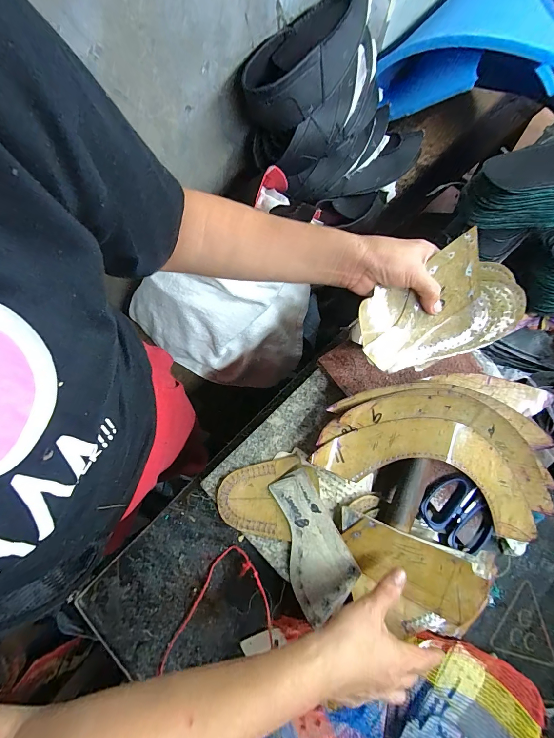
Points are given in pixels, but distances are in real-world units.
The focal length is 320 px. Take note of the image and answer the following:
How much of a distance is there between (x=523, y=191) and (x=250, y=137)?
51.6 centimetres

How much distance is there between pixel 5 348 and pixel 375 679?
14.98 inches

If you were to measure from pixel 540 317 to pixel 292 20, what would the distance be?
67.7cm

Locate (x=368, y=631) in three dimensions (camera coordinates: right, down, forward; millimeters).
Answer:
(82, 235, 287)

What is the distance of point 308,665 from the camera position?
0.850 ft

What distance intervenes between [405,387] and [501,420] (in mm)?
111

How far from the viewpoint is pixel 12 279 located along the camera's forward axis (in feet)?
0.538

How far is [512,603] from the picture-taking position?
403mm

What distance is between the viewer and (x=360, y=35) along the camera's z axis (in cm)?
58.2

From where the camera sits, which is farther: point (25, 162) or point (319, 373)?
point (319, 373)

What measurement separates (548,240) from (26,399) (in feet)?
2.055

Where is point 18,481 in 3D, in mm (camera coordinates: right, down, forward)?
(-174, 76, 216)

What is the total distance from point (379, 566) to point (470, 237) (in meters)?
0.362

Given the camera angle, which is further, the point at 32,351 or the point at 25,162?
the point at 32,351

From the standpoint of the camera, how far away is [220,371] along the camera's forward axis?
700mm

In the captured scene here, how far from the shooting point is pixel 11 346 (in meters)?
0.179

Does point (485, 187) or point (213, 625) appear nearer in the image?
point (213, 625)

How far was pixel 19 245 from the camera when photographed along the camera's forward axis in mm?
160

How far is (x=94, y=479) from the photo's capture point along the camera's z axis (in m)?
0.283

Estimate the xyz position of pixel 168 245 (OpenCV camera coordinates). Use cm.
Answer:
(-10.3, -11.7, 30.4)

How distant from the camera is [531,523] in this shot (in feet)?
1.277

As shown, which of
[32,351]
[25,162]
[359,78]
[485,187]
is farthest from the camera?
[359,78]

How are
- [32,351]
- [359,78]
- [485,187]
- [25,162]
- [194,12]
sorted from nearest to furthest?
[25,162] < [32,351] < [485,187] < [194,12] < [359,78]
